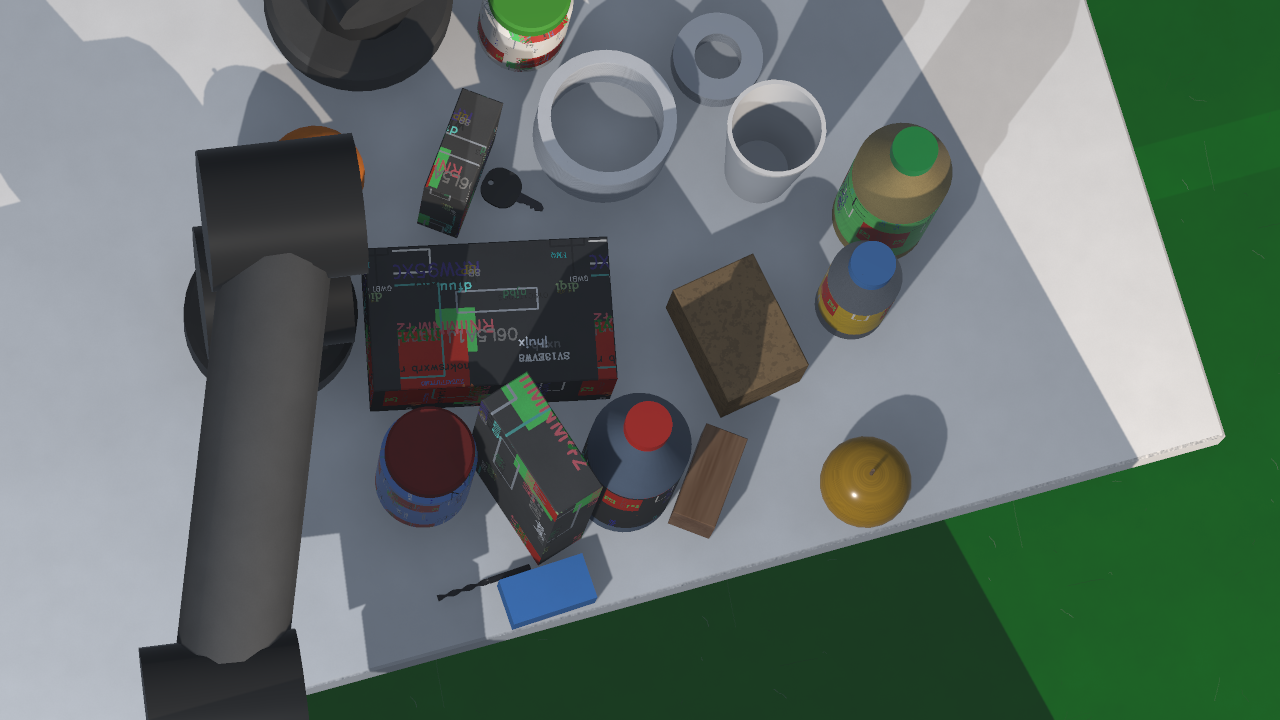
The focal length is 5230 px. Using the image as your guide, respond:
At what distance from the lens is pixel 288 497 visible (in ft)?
10.34

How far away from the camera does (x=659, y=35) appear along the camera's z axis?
3563 millimetres

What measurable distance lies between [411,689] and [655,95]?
0.73 metres

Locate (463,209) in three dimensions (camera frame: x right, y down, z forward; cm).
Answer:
(-11.6, -9.9, 344.2)

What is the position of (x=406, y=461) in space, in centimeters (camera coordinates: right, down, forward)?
(-15.0, 6.5, 337.2)

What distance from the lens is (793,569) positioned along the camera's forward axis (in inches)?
162.18

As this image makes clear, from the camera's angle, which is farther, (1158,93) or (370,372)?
(1158,93)

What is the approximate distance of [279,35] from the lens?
138.05 inches

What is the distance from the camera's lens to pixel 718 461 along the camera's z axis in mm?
3460

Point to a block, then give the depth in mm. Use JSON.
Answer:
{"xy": [547, 591], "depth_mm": 3450}

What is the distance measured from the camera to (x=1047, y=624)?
4.13 metres

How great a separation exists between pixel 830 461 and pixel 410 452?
289 mm

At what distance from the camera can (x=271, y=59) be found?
11.598ft

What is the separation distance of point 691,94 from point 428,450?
0.34 m

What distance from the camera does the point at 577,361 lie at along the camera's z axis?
344.2cm

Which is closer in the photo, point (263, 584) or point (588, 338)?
point (263, 584)

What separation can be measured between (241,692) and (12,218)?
1.660 feet

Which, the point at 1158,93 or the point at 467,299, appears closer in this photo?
the point at 467,299

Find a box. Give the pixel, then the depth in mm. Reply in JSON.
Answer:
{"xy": [534, 468], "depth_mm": 3308}
